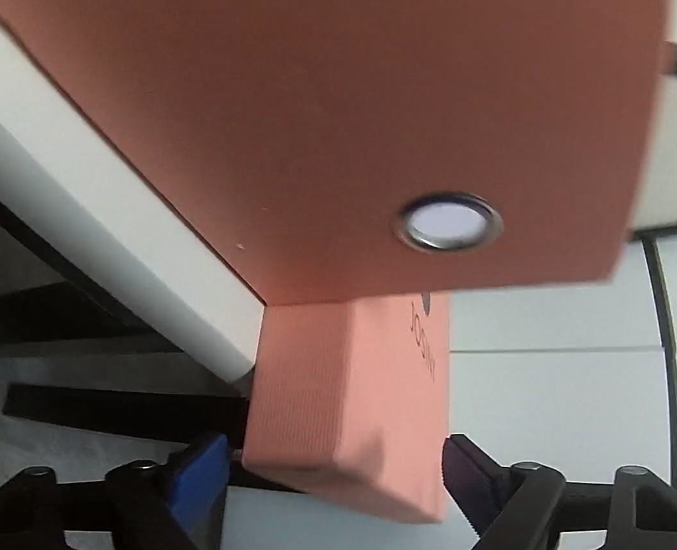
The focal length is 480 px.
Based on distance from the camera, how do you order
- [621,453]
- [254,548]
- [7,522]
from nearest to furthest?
[7,522]
[621,453]
[254,548]

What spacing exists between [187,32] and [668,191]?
707mm

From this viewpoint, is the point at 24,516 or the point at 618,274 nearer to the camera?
the point at 24,516

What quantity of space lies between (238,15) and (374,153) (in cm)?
4.0

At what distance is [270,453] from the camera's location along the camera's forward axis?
137 millimetres

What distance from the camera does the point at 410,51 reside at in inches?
2.93

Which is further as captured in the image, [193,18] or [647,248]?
[647,248]

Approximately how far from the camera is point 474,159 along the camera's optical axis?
0.094 metres

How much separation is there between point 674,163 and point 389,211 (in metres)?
0.615

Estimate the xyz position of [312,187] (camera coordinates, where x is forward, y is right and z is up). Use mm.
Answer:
(108, -6, 20)

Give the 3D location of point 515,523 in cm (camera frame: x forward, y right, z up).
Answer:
(7.2, 3.1, -4.3)

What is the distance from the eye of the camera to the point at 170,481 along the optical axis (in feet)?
0.308

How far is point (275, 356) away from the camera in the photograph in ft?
0.499

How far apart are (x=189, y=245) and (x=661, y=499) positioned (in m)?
0.130

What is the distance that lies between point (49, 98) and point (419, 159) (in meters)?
0.078

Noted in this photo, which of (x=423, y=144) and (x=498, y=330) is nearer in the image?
(x=423, y=144)

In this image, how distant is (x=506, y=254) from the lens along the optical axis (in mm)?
121

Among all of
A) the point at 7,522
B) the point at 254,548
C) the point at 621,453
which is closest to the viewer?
the point at 7,522

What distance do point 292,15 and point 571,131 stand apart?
0.181 feet

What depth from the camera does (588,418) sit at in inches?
22.76

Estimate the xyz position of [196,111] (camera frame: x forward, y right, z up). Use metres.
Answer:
(0.090, -0.028, 0.033)

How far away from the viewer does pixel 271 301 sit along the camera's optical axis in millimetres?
158

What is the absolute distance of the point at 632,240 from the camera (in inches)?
26.18
